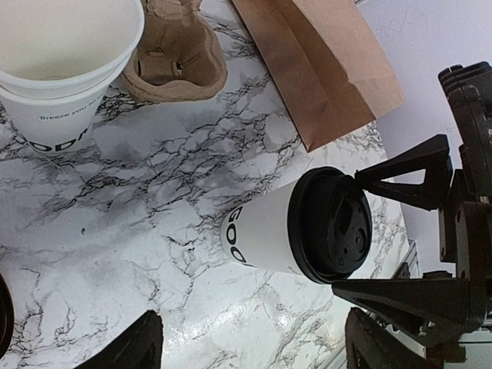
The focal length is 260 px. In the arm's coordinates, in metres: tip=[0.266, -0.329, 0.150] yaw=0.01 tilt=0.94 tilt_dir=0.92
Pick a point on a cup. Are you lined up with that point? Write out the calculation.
Cup: at (269, 234)
Where the gripper would land if lowered straight down: (147, 287)
Error right in the image ~ 0.062 m
Error up in the image ~ 0.044 m
Image right, in the arm's axes = (cos(yaw), sin(yaw)) = (cos(0.01), sin(0.01)) = (1.000, 0.010)
Image up, in the arm's axes = (-sin(yaw), cos(yaw)) = (-0.010, 1.000)
Move = error right * image right + error up * image up = 0.062 * (1.000, 0.010) + 0.044 * (-0.010, 1.000) = (0.062, 0.045) m
New position = tip + move = (0.266, -0.329) + (0.062, 0.045) = (0.328, -0.284) m
Distance to move = sqrt(0.062**2 + 0.045**2) = 0.077 m
Lined up (within 0.02 m)? 0.077 >= 0.02, so no
